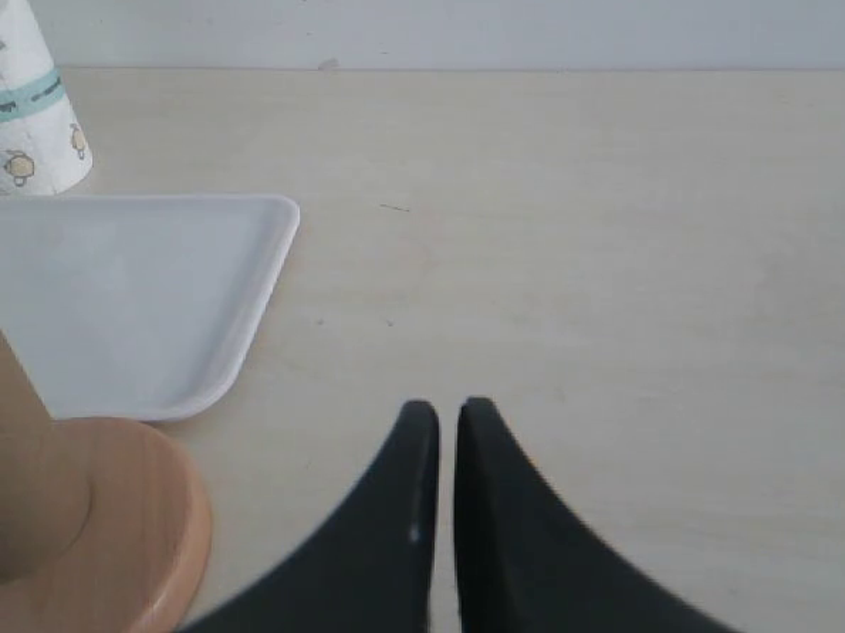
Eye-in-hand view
Work out how far the gripper fingertips are from the brown tube. (Unit: inches) 8.0 inches
